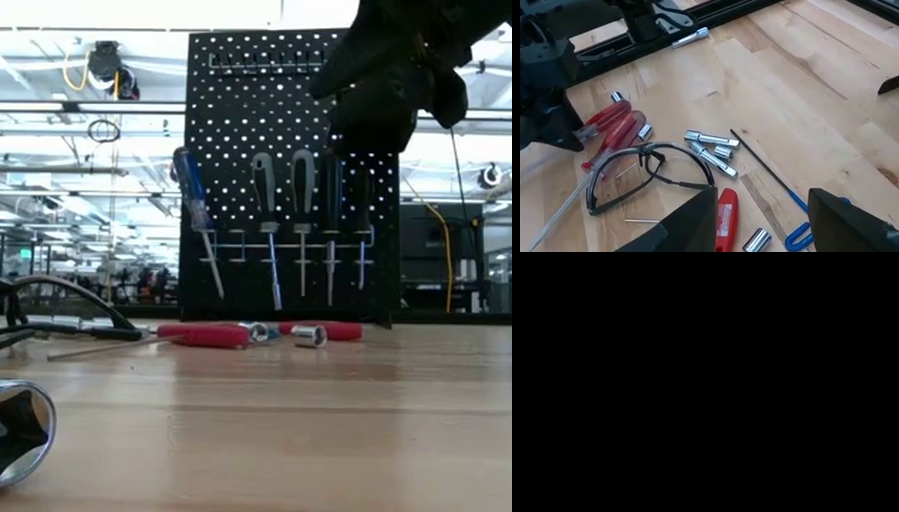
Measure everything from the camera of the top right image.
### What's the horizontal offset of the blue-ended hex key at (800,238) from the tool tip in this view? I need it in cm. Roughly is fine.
right: 5 centimeters

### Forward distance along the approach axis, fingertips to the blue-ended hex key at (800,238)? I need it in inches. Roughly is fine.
5 inches

